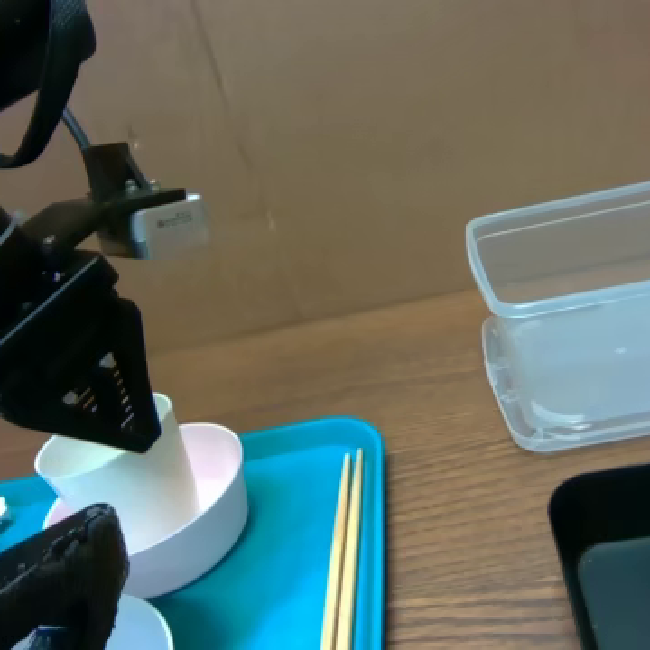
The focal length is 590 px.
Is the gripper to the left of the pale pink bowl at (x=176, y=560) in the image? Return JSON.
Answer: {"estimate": false}
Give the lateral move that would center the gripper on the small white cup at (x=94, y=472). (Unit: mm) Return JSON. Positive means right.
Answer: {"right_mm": -162}
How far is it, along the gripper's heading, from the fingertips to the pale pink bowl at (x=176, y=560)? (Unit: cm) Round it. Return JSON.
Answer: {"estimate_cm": 16}
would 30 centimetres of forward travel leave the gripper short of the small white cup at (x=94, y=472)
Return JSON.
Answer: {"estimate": false}
